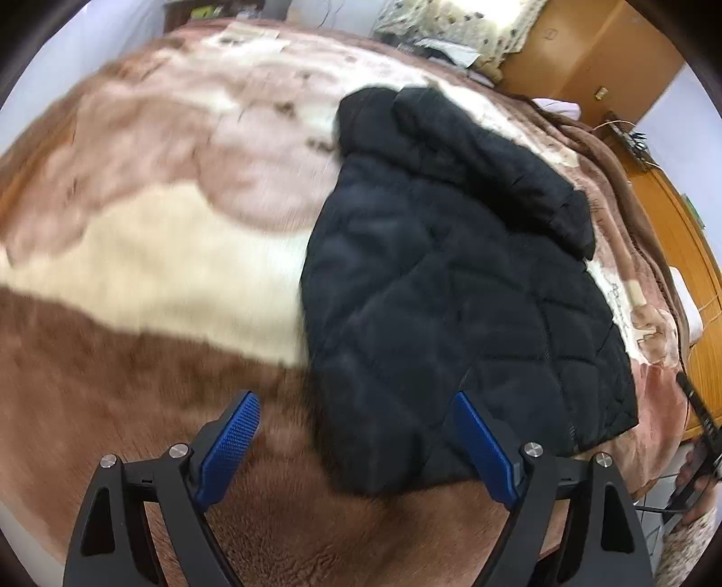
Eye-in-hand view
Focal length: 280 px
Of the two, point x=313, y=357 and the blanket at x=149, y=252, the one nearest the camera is point x=313, y=357.
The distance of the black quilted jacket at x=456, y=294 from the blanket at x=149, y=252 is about 0.28 m.
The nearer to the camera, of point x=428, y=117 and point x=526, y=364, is point x=526, y=364.
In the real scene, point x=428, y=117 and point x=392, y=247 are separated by 0.23 m, point to point.
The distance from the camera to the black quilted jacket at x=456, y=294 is 0.24 m.
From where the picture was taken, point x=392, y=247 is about 0.22 m away.
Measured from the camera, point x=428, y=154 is 0.29 m away.
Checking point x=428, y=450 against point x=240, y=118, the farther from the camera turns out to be point x=240, y=118.
